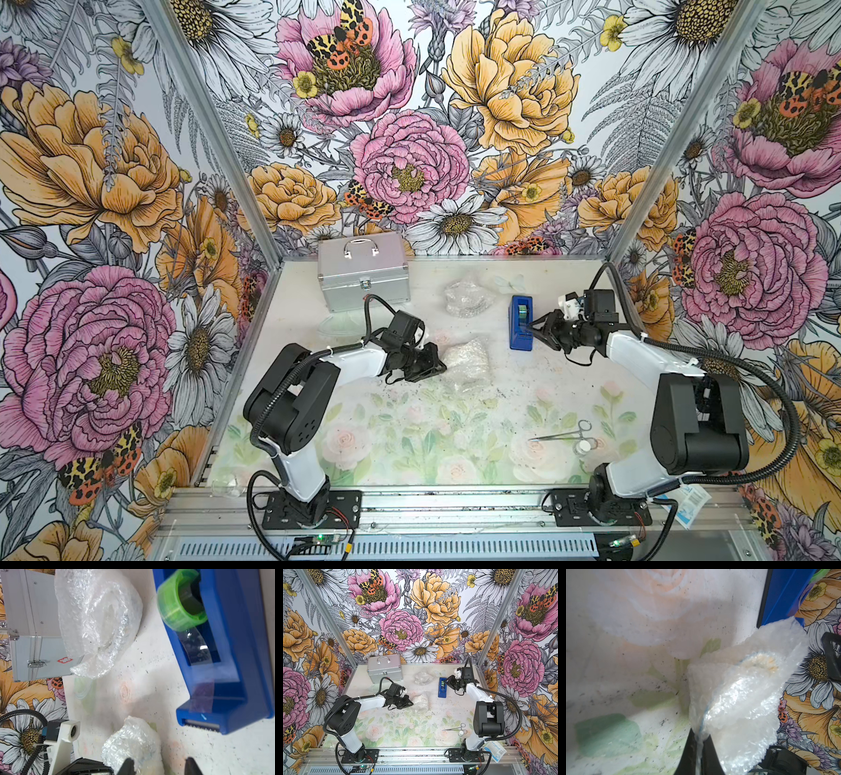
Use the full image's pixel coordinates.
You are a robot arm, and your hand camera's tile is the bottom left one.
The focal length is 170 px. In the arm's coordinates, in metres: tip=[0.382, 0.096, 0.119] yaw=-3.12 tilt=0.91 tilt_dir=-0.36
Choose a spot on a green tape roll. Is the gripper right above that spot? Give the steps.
Green tape roll: pixel (180, 598)
Going straight down, the gripper lands at: (248, 711)
Error right in the image ≈ -0.019 m
Error up in the image ≈ 0.087 m
Image right, in the arm's axes = (cos(yaw), sin(yaw)) = (cos(-3.12), sin(-3.12)) = (-1.000, -0.022)
Image up, in the arm's axes = (-sin(yaw), cos(yaw)) = (0.022, -1.000)
Move = error right * image right + error up * image up = -0.019 * (-1.000, -0.022) + 0.087 * (0.022, -1.000) = (0.021, -0.087) m
Goal = tip + move = (0.382, 0.096) + (0.021, -0.087) = (0.403, 0.009) m
Length of the move = sqrt(0.021^2 + (-0.087)^2) = 0.089 m
Lined up (within 0.02 m)? 0.089 >= 0.02, so no
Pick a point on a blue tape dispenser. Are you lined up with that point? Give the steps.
Blue tape dispenser: pixel (231, 638)
Going straight down, the gripper lands at: (248, 711)
Error right in the image ≈ 0.007 m (measured in the arm's xy plane; from this camera angle, the point appears left of the landing spot)
Error up in the image ≈ 0.064 m
Image right, in the arm's axes = (cos(yaw), sin(yaw)) = (cos(-3.12), sin(-3.12)) = (-1.000, -0.022)
Image up, in the arm's axes = (-sin(yaw), cos(yaw)) = (0.022, -1.000)
Move = error right * image right + error up * image up = 0.007 * (-1.000, -0.022) + 0.064 * (0.022, -1.000) = (-0.006, -0.064) m
Goal = tip + move = (0.382, 0.096) + (-0.006, -0.064) = (0.376, 0.032) m
Length of the move = sqrt((-0.006)^2 + (-0.064)^2) = 0.064 m
Lined up (within 0.02 m)? 0.064 >= 0.02, so no
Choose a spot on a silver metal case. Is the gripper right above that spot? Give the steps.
Silver metal case: pixel (31, 625)
Going straight down, the gripper lands at: (248, 711)
Error right in the image ≈ -0.379 m
Error up in the image ≈ 0.079 m
Image right, in the arm's axes = (cos(yaw), sin(yaw)) = (cos(-3.12), sin(-3.12)) = (-1.000, -0.022)
Image up, in the arm's axes = (-sin(yaw), cos(yaw)) = (0.022, -1.000)
Move = error right * image right + error up * image up = -0.379 * (-1.000, -0.022) + 0.079 * (0.022, -1.000) = (0.381, -0.071) m
Goal = tip + move = (0.382, 0.096) + (0.381, -0.071) = (0.763, 0.025) m
Length of the move = sqrt(0.381^2 + (-0.071)^2) = 0.388 m
Lined up (within 0.02 m)? 0.388 >= 0.02, so no
